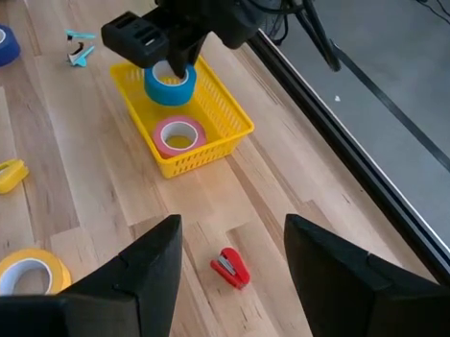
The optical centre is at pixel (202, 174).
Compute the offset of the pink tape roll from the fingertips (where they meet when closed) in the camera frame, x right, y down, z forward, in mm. (-45, -74, 259)
